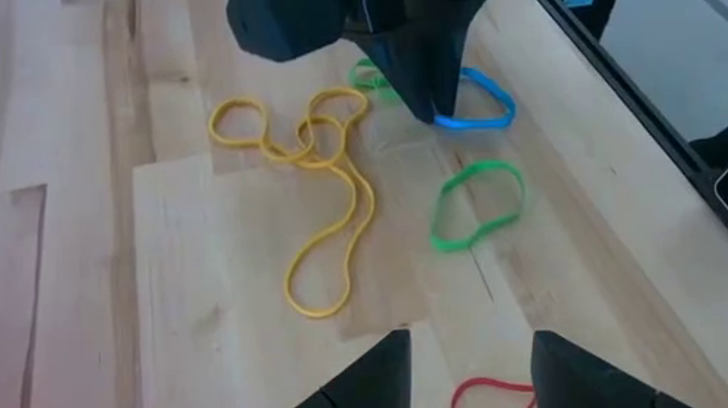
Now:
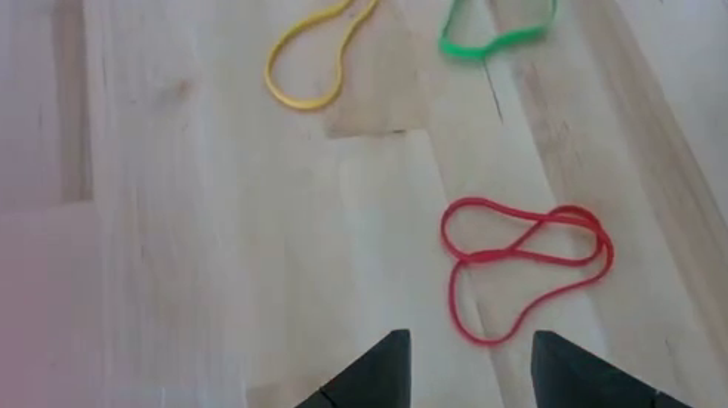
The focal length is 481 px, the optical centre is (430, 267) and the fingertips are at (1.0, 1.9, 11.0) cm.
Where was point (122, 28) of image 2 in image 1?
[165, 270]
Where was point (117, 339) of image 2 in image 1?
out of view
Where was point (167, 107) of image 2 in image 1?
[204, 332]
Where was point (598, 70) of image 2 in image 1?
[571, 241]
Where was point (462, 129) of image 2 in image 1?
[459, 314]
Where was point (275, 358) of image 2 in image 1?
out of view
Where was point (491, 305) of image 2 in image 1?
out of view
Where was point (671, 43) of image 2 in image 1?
[630, 207]
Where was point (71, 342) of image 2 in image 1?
out of view
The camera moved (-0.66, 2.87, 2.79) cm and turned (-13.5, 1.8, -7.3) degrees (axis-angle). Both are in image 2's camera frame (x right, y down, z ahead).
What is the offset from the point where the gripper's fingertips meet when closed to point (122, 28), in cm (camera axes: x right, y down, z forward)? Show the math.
Match in image 1: (165, 270)
Lens distortion: small
Corrected for the turn = (165, 270) rotated by (13.5, -1.8, 7.3) degrees = (144, 117)
Parallax in y = 117 - 28 = 89 px
Pixels from centre = 117 - 267 = -150 px
Depth = (focal length × move down - pixels from centre × move ahead) / parallax = (481 × 2.87 - (-150) × 2.79) / 89 = (1380.47 - (-418.5)) / 89 = 1798.97 / 89 = 20.2 cm
Right of the camera ≈ -13.1 cm
Down from the camera ≈ -10.2 cm
Offset = (right, down, depth) - fingertips = (-13.1, -10.2, 20.2) - (1.0, 1.9, 11.0) = (-14.1, -12.1, 9.2) cm
Between the fingers? no
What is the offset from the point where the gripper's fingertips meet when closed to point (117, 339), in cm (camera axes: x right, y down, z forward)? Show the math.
Match in image 1: out of view, so can't triangulate
Depth by eye ≈ 16.2 cm
Right of the camera ≈ -10.7 cm
Down from the camera ≈ 2.4 cm
Offset = (right, down, depth) - fingertips = (-10.7, 2.4, 16.2) - (1.0, 1.9, 11.0) = (-11.7, 0.5, 5.2) cm
Between the fingers? no
